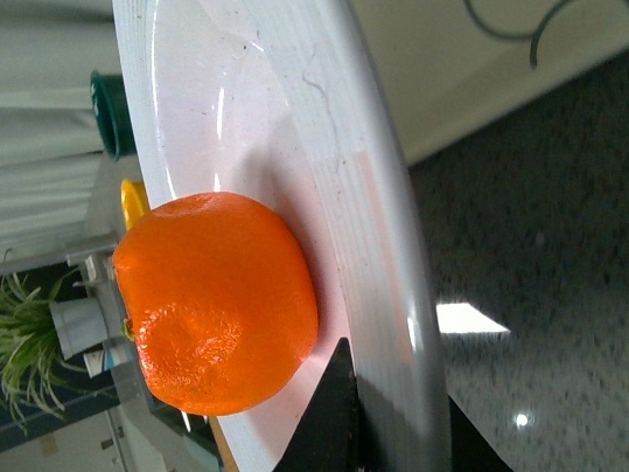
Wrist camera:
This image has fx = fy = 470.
1. Where along the depth axis is point (91, 43), counting from the camera? [millimeters]
494
2. Estimate the real-world distance between point (203, 282) and point (114, 118). [millimeters]
303
3. Check whether the camera can see a plate. (Y/N)
Y.
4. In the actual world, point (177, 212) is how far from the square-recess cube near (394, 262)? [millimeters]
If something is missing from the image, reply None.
None
5. Give the pixel coordinates of the orange. If something is missing from the image, reply None.
(217, 304)
